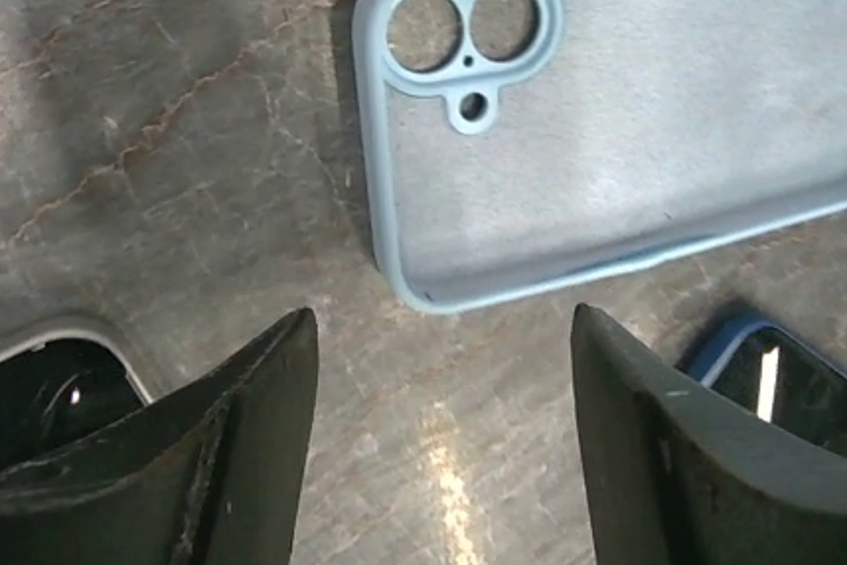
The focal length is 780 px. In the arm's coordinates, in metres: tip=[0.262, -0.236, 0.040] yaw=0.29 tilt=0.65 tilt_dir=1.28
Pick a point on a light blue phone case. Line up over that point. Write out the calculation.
Light blue phone case: pixel (719, 81)
Where the gripper would land: (403, 285)
Offset right in the image ≈ 0.085 m
Offset up in the image ≈ 0.038 m
Image right, in the arm's axes = (cos(yaw), sin(yaw)) = (cos(0.29), sin(0.29)) = (0.958, 0.286)
Image up, in the arm's axes = (-sin(yaw), cos(yaw)) = (-0.286, 0.958)
Move = offset right × image right + offset up × image up = 0.085 × (0.958, 0.286) + 0.038 × (-0.286, 0.958) = (0.071, 0.061) m
Target = tip + move = (0.262, -0.236) + (0.071, 0.061) = (0.333, -0.175) m
Distance to move = √(0.071² + 0.061²) = 0.094 m
Already lined up (within 0.02 m)? 0.094 ≥ 0.02, so no
